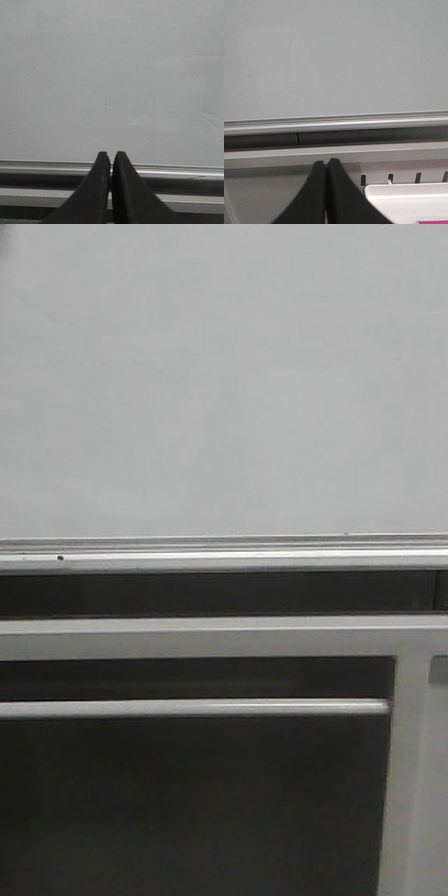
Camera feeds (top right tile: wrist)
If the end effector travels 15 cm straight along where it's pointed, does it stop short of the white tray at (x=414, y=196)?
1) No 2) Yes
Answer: 2
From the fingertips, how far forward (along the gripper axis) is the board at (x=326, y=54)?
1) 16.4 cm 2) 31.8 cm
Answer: 1
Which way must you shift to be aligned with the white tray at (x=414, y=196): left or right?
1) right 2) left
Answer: 1
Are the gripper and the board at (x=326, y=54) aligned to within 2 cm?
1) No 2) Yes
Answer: 1
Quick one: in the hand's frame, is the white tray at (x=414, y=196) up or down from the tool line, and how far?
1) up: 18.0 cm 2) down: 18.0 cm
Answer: 2
